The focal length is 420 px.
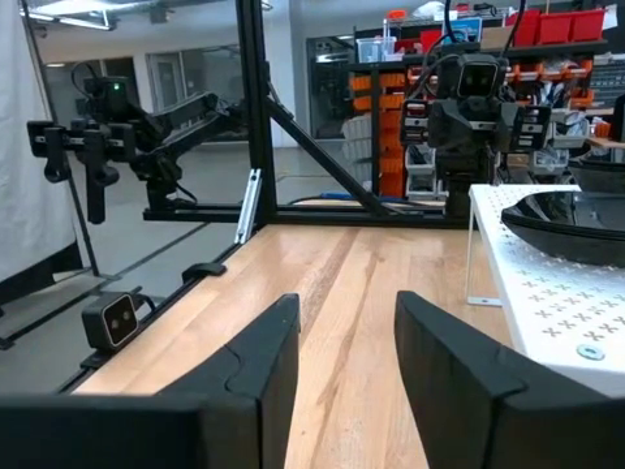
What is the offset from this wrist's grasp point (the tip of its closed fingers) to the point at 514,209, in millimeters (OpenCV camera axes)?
(123, -36, 168)

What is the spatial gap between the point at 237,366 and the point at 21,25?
3118mm

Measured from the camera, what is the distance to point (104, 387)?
14.61 inches

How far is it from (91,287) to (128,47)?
9.291 ft

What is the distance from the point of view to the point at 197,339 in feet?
1.445

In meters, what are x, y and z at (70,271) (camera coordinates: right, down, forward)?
(-1.650, 0.254, 2.830)

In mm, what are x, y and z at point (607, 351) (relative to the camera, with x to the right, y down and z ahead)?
(119, 47, 172)

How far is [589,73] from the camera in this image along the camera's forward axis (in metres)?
1.929

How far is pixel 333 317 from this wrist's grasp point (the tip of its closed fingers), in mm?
370

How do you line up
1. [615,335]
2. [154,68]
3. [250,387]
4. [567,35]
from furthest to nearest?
1. [154,68]
2. [567,35]
3. [615,335]
4. [250,387]

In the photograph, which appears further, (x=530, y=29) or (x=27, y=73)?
(x=27, y=73)

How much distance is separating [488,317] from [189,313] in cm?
33.9

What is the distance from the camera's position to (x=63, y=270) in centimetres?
276.3

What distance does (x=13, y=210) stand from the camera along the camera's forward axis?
7.794 ft

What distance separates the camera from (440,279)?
0.551 m

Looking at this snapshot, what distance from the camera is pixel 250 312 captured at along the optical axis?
0.494 m

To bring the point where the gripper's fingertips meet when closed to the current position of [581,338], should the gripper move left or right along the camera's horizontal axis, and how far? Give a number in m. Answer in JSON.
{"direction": "right", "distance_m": 0.107}

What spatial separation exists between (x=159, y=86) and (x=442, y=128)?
14.999 feet

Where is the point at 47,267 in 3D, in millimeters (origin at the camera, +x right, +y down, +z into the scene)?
(-1700, 214, 2651)

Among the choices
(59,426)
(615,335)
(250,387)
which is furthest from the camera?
(615,335)

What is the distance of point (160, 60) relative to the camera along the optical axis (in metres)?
4.401

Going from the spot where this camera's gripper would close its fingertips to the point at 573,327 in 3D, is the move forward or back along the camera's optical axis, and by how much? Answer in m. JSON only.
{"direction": "forward", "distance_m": 0.080}

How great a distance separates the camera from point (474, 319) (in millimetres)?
453

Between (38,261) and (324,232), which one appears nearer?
(324,232)

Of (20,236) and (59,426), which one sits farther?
(20,236)

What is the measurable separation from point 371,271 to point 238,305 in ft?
0.620

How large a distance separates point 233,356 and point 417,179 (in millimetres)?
2432
